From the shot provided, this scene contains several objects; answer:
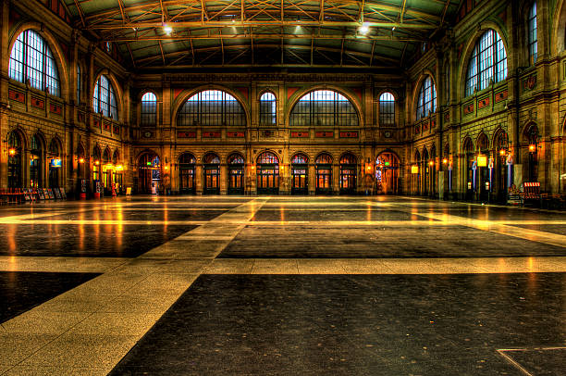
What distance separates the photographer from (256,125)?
45031 millimetres

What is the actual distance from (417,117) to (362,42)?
34.4ft

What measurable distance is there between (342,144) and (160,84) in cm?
2365

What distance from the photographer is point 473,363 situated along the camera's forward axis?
8.55 feet

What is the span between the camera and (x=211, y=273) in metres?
5.32

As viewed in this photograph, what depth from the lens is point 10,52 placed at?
82.1 feet

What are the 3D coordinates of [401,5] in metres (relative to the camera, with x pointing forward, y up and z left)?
(30.98, 15.39, -10.02)

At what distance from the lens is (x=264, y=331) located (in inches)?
127

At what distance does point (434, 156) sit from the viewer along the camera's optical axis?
120 feet

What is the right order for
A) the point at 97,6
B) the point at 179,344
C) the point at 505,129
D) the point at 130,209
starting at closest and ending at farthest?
1. the point at 179,344
2. the point at 130,209
3. the point at 505,129
4. the point at 97,6

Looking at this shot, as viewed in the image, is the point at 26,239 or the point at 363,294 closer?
the point at 363,294

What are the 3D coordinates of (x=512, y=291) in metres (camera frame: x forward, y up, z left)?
(4.46, -1.25, -2.79)

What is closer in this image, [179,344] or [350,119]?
[179,344]

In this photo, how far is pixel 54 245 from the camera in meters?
7.72

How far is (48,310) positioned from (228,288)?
1.89 m

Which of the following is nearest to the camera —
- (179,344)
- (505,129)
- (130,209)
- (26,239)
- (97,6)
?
(179,344)

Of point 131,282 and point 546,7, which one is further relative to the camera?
point 546,7

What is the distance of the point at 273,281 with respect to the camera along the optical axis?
4945 millimetres

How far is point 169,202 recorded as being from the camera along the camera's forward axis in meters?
27.0

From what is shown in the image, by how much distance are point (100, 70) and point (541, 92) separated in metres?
37.4

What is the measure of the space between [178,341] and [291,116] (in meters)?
43.9

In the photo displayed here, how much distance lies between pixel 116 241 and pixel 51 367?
6287mm

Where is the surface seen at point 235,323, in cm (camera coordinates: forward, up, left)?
(339, -125, 44)
